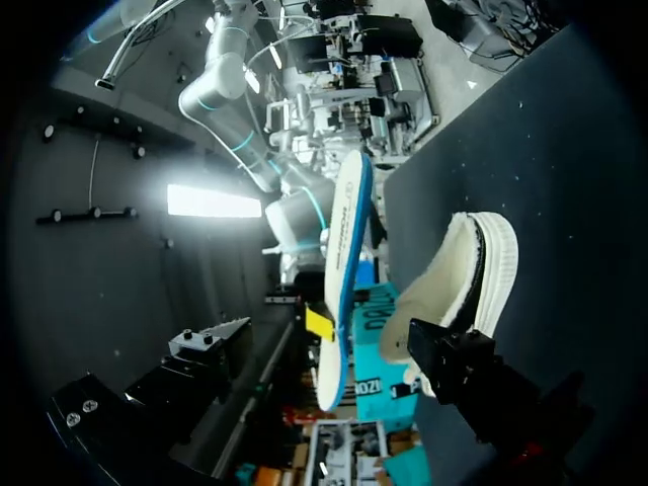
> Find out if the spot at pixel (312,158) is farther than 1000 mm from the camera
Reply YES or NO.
YES
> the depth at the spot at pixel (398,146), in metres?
About 2.578 m.
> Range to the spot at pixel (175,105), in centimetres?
It's 177.8 cm away.
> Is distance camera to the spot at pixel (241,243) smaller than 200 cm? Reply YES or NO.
NO
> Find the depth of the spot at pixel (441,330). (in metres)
Maybe 0.085 m.
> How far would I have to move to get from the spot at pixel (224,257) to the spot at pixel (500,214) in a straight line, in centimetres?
That's roughly 378.0 cm.
